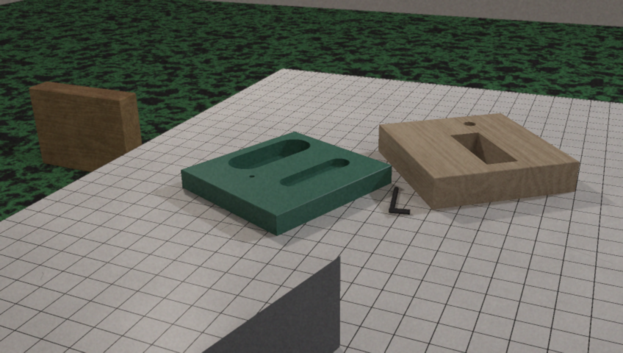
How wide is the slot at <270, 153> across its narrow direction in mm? 30 mm.
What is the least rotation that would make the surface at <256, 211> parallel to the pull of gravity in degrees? 1 degree.
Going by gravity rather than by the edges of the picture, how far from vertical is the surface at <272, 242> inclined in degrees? 90 degrees.
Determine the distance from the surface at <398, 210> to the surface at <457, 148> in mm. 84 mm.
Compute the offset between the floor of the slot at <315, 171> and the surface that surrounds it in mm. 5 mm.
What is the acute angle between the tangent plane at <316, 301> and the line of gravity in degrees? 0 degrees.
